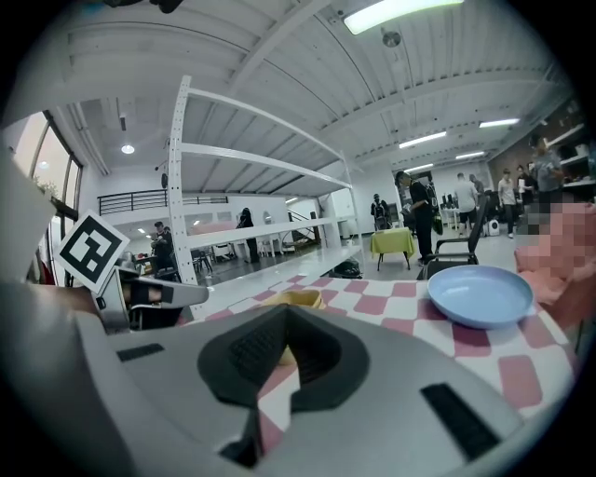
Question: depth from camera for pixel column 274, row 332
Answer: 8.7 cm

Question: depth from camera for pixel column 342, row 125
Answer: 214.5 cm

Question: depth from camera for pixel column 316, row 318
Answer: 8.3 cm

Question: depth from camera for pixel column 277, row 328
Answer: 9.1 cm

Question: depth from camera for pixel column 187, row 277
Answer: 46.0 cm

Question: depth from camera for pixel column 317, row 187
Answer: 160.0 cm

